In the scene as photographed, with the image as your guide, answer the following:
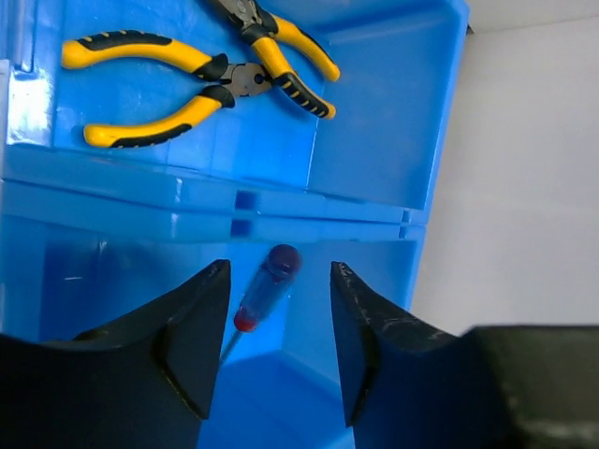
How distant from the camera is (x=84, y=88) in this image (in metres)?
0.185

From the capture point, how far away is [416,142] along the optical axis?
0.264 meters

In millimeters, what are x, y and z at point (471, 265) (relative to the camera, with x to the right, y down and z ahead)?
(260, 54, 531)

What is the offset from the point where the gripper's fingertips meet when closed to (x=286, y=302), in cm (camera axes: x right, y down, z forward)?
(0.0, 5.2, 19.1)

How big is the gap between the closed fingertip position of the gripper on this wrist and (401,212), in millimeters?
118

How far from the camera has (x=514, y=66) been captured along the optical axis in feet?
1.689

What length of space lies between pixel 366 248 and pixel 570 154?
0.362 meters

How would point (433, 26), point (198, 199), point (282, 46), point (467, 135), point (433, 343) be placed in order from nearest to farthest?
point (433, 343) → point (198, 199) → point (433, 26) → point (282, 46) → point (467, 135)

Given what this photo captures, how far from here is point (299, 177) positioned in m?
0.315

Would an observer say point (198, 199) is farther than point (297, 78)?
No

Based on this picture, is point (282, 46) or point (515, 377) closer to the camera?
point (515, 377)

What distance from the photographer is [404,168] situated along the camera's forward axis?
0.270 m

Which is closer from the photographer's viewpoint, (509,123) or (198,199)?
(198,199)

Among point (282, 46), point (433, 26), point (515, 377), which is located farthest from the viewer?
point (282, 46)

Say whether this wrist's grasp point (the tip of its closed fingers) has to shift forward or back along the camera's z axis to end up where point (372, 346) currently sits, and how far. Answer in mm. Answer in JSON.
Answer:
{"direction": "back", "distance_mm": 76}

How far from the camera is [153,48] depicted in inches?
7.66

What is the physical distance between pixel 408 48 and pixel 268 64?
0.342ft

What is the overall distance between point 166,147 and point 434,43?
0.641 feet

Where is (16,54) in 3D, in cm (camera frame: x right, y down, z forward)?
(-9.8, -6.2, 12.9)

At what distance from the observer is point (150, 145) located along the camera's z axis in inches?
8.02

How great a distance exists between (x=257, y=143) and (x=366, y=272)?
0.426 feet

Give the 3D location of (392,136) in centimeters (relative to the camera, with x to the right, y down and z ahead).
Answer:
(7.6, -6.9, 27.7)

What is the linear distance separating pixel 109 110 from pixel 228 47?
92 mm

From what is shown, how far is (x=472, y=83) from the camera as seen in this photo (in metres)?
0.549

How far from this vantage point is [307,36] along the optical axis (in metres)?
0.274

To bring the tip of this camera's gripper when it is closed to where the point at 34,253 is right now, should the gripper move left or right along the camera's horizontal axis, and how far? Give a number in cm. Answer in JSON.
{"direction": "left", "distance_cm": 9.6}

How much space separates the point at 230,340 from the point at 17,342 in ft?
0.863
